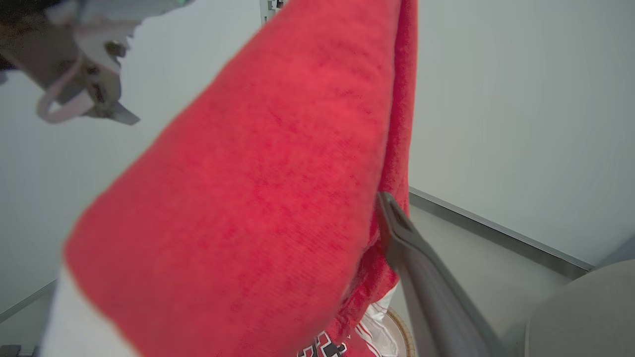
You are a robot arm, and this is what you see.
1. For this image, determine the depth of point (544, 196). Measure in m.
0.529 metres
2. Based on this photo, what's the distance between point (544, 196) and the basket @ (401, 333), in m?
0.463 metres
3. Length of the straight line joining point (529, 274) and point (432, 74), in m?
0.558 metres
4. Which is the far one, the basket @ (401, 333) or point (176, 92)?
Point (176, 92)
